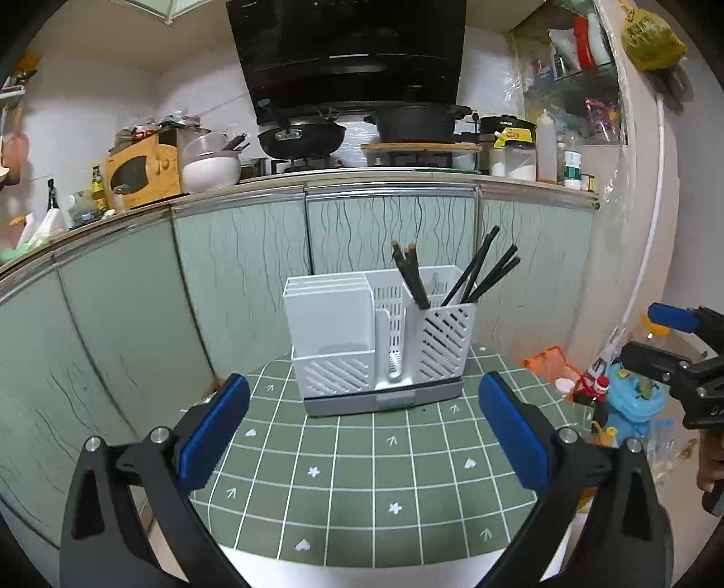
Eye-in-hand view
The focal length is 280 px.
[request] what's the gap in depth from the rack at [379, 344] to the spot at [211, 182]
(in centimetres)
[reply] 31.7 centimeters
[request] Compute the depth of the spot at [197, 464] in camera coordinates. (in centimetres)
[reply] 6.1 centimeters
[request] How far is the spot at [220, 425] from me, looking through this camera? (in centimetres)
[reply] 8.0 centimeters
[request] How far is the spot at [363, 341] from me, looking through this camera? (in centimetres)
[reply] 34.2 centimeters
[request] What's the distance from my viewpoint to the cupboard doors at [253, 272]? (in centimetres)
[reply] 76.4 centimeters
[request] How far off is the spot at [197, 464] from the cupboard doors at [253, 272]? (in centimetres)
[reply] 76.2 centimeters
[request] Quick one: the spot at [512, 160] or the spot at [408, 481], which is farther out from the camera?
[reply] the spot at [512, 160]
